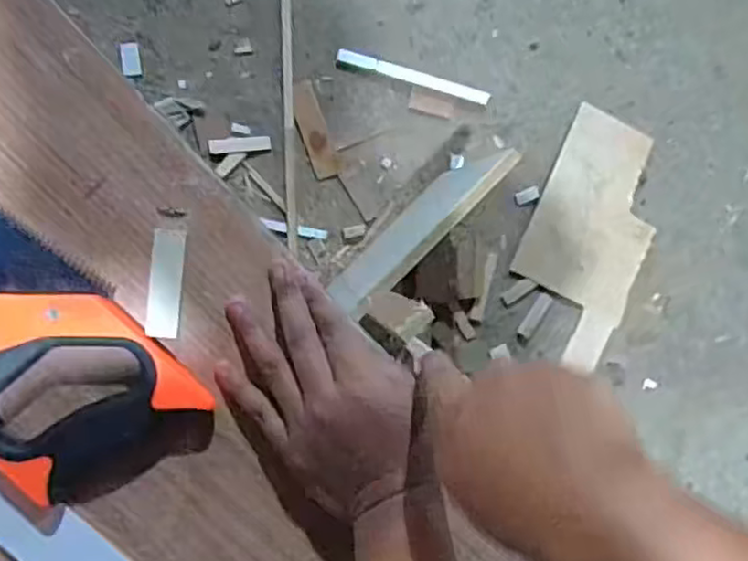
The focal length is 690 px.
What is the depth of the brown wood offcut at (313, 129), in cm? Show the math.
Opposite edges: (297, 81), (332, 177)
Real size ~ 17.6 cm
Size in the image = sqrt((332 - 297)**2 + (177 - 81)**2) = 102 px
Distance from the camera = focal length * real size / size in the image = 690 * 17.6 / 102 = 119.1 cm
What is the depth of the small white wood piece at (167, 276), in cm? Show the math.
Opposite edges: (171, 228), (160, 338)
Real size ~ 6.9 cm
Size in the image = sqrt((171 - 160)**2 + (338 - 228)**2) = 111 px
Distance from the camera = focal length * real size / size in the image = 690 * 6.9 / 111 = 42.9 cm
